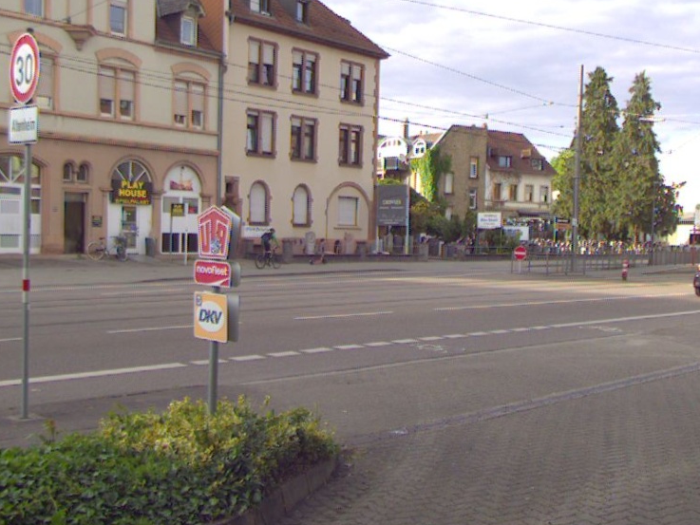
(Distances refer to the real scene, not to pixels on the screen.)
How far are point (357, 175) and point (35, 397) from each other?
44344mm

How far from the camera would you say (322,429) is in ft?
26.7

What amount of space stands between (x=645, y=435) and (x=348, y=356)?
5.89 metres

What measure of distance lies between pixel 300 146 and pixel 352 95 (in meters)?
5.19

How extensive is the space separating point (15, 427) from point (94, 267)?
83.7ft

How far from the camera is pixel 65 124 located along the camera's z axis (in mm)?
38242

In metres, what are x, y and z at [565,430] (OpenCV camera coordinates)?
(1.89, 1.43, 8.27)

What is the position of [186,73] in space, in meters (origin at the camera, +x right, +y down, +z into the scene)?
(-7.53, -8.33, 43.06)

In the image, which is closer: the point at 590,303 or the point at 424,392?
the point at 424,392

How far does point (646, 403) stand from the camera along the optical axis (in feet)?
30.9

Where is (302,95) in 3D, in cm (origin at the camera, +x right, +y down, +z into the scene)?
(-253, -841, 4921)

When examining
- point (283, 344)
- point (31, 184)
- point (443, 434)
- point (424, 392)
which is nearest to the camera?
point (443, 434)

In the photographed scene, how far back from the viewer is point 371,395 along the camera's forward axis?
9974 millimetres

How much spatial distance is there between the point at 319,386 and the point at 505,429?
278 cm

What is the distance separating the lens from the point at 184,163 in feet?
143

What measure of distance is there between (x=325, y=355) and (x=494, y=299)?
10861mm

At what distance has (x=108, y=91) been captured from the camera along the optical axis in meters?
40.0

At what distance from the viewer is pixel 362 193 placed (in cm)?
5349

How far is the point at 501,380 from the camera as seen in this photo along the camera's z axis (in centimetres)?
1124

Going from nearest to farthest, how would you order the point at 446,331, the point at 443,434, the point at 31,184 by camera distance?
the point at 443,434 → the point at 446,331 → the point at 31,184

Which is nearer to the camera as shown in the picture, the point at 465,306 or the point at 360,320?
the point at 360,320

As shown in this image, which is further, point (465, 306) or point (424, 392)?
point (465, 306)

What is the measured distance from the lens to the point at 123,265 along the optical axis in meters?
33.7
